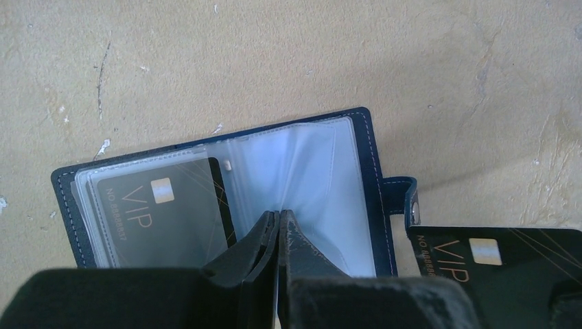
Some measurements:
**Camera-to-spot at pixel x=264, y=33 range?**
15 centimeters

**Give me the depth of the spot at pixel x=143, y=43.**
14 centimeters

**Let me check the distance from the spot at pixel x=495, y=106 to the spot at pixel x=254, y=85.**
14 centimeters

